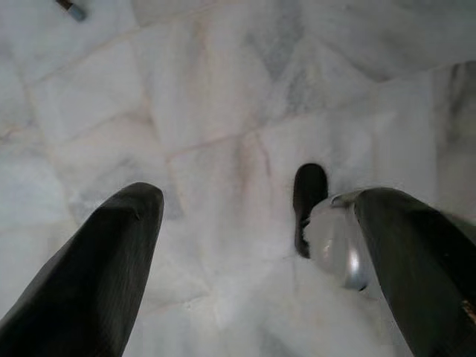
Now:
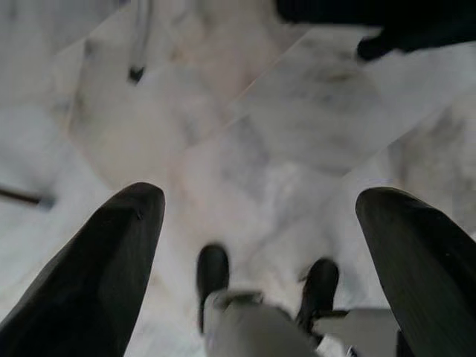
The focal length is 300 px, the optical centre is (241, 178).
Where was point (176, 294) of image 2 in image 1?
[167, 141]
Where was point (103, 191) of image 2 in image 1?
[132, 22]
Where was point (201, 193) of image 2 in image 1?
[221, 51]
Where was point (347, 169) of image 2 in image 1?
[389, 75]
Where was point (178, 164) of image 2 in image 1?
[207, 15]
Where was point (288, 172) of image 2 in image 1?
[319, 58]
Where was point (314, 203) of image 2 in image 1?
[336, 100]
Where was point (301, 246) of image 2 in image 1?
[304, 140]
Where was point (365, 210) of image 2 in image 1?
on the gripper
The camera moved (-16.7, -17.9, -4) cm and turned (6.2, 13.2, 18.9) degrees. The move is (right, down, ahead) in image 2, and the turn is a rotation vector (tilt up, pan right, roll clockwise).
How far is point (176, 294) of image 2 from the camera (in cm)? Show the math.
Same point in image 1: (167, 141)
Lens distortion: small
Without the rotation = (167, 141) rotated by (-6.2, -13.2, -18.9) degrees = (86, 212)
Disparity in x = 86 - 176 = -90 px
Pixels from centre = 86 - 241 = -155 px
Depth = (focal length · move right - pixels from centre · move ahead) / disparity = (300 · (-16.7) - (-155) · (-4)) / (-90) = (-5010 - 620) / (-90) = -5630 / (-90) = 62.6 cm
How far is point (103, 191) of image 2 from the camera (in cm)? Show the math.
Same point in image 1: (132, 22)
Lens distortion: small
Without the rotation = (132, 22) rotated by (-6.2, -13.2, -18.9) degrees = (7, 101)
Disparity in x = 7 - 103 = -96 px
Pixels from centre = 7 - 241 = -234 px
Depth = (focal length · move right - pixels from centre · move ahead) / disparity = (300 · (-16.7) - (-234) · (-4)) / (-96) = (-5010 - 936) / (-96) = -5946 / (-96) = 61.9 cm
